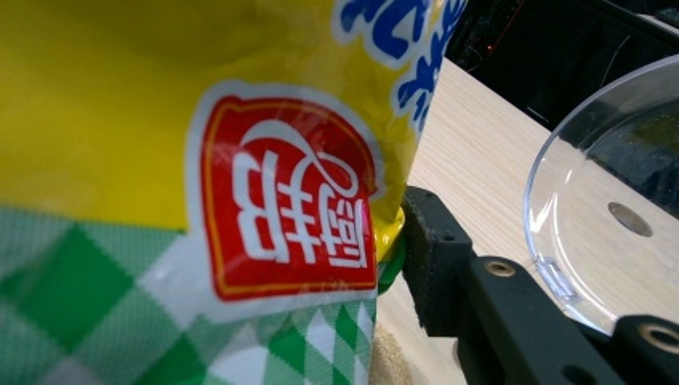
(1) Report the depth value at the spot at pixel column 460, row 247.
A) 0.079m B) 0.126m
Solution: A
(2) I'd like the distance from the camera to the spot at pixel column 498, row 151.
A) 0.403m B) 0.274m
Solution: A
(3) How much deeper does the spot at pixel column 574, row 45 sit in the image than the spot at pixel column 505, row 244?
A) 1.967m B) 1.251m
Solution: B
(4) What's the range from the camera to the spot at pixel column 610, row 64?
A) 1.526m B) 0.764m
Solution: A
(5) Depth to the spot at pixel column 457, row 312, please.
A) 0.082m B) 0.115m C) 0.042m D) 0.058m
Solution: A
